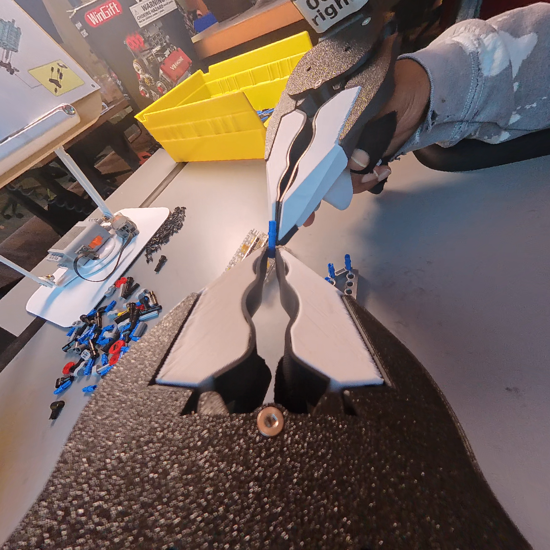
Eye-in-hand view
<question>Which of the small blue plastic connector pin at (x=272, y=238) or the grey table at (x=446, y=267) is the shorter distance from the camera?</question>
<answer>small blue plastic connector pin</answer>
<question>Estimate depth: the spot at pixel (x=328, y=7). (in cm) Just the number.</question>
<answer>15.3</answer>
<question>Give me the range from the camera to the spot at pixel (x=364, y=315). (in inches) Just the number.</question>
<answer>3.4</answer>
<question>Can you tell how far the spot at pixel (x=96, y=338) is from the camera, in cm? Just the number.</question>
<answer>26.2</answer>
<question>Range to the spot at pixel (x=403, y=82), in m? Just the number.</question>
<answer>0.172</answer>
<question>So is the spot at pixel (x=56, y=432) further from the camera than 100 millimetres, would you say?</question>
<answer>yes</answer>
